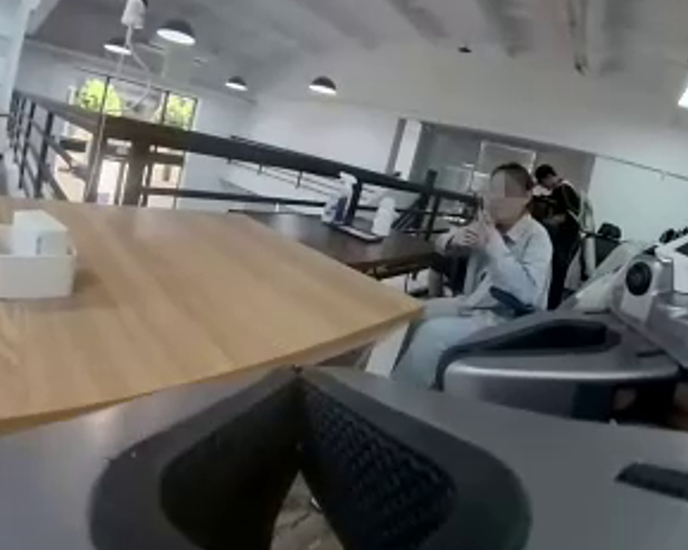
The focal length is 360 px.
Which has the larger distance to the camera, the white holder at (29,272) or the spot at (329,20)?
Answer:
The more distant is the spot at (329,20).
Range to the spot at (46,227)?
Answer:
It's roughly 0.40 m from the lens.
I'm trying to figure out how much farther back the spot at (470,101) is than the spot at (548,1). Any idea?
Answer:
1.91 m behind.
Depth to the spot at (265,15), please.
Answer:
It's roughly 4.64 m from the lens.
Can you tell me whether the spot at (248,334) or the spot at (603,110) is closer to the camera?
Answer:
The spot at (248,334) sits closer.
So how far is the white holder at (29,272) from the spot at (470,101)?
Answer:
Around 5.74 m, point to point.
